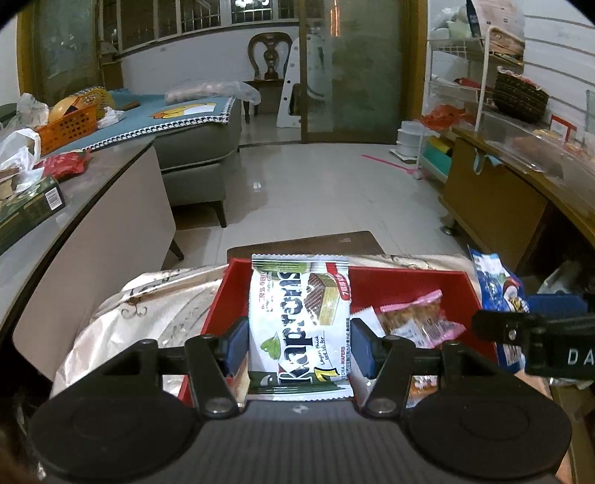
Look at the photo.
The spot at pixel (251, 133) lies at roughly 197.9 cm from the camera.
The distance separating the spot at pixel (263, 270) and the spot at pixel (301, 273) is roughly 2.2 cm.
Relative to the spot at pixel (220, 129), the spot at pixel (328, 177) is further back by 58.9 cm.
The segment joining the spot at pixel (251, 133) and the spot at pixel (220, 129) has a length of 141.0 cm.
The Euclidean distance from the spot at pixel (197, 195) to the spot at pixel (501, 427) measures 90.9 cm.
